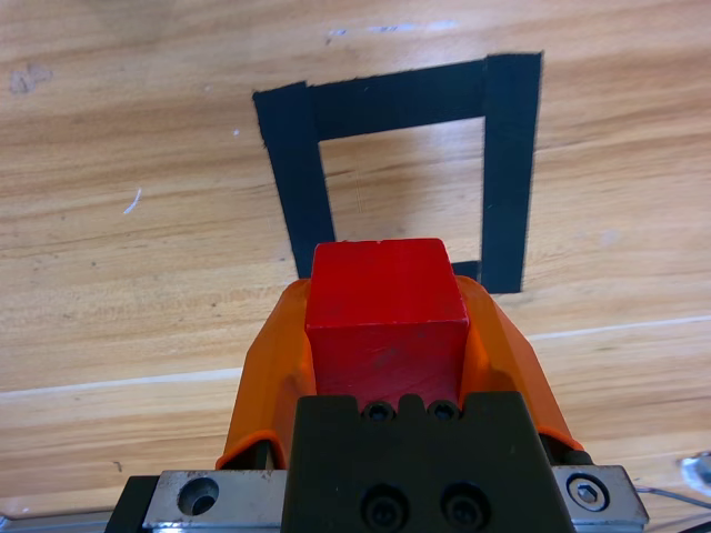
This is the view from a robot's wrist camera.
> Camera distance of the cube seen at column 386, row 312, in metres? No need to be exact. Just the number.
0.11
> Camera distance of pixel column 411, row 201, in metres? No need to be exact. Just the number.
0.18
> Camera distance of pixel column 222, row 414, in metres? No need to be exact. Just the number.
0.25
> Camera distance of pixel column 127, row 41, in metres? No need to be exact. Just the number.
0.15
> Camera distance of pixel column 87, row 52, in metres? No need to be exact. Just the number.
0.15
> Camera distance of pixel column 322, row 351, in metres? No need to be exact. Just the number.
0.11
